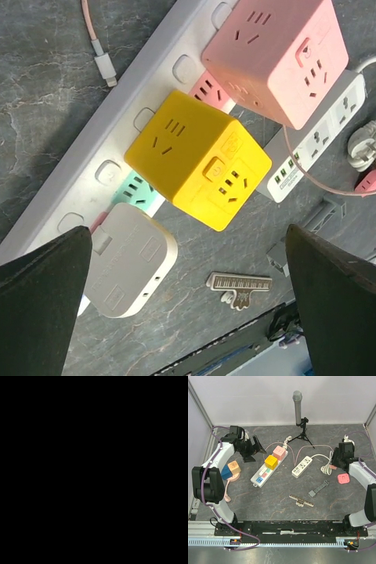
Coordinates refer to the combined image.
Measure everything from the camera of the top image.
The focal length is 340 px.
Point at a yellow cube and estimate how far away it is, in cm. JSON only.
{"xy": [199, 161], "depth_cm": 18.5}
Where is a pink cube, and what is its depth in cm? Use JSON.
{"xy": [277, 55], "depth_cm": 18.5}
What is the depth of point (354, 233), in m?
0.67
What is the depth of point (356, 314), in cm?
8.7
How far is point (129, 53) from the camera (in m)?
0.22
